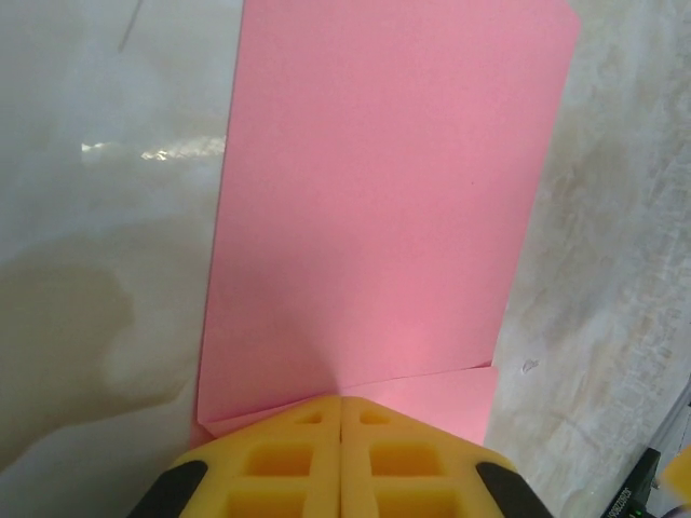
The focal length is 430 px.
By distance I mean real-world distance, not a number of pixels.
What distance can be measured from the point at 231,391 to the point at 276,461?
0.014 meters

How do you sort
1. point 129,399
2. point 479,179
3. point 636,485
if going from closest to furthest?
point 129,399, point 479,179, point 636,485

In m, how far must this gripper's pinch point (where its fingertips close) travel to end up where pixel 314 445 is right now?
0.025

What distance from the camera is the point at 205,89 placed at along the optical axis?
5.9cm

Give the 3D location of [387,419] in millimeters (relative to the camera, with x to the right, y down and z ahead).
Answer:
(9, 29, 79)

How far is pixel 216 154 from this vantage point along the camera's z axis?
0.205 feet

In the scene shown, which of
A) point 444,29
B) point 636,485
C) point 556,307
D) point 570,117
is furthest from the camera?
point 636,485

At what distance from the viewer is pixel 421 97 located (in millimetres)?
86

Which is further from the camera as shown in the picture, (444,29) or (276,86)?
(444,29)

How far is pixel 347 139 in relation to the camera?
0.077m

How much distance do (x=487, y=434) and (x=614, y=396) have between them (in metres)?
0.171

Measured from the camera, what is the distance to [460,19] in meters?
0.089

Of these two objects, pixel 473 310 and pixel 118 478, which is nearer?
pixel 118 478

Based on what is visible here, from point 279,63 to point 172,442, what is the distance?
0.208 feet

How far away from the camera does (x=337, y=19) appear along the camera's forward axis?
0.070m

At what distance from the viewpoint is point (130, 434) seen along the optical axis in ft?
0.211

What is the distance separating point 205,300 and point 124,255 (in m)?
0.014

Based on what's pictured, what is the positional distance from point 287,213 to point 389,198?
25mm

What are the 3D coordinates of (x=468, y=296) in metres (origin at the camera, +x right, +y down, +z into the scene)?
(0.036, 0.009, 0.118)

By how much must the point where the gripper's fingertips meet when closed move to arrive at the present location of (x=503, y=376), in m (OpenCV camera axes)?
(0.057, 0.006, 0.055)

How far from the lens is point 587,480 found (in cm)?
27.7

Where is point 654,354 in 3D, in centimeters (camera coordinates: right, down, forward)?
(24.2, 7.0, 32.2)

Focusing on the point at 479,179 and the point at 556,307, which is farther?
the point at 556,307

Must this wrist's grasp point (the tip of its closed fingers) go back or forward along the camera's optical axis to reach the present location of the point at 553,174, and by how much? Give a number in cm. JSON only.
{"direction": "forward", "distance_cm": 4.2}

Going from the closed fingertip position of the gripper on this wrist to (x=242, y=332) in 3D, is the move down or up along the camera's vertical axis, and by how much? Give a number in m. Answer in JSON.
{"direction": "up", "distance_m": 0.022}

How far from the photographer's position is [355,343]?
9.2 centimetres

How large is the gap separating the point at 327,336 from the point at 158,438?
0.115ft
